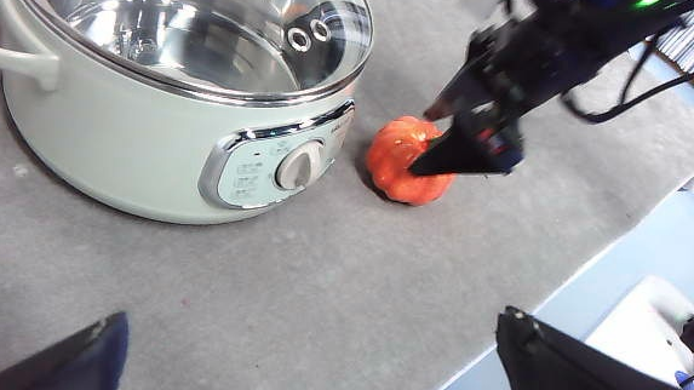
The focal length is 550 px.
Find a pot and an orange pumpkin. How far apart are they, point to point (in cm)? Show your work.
Pot: pixel (256, 40), depth ≈ 47.7 cm
Orange pumpkin: pixel (405, 137), depth ≈ 47.9 cm
Offset across the image ≈ 15.4 cm
Depth offset = 47.9 − 47.7 = 0.2 cm
Distance = √(offset across the image² + depth offset²) = √(15.4² + 0.2²) = 15.4 cm
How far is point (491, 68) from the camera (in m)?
0.395
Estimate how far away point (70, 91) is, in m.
0.313
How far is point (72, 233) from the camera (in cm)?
37.9
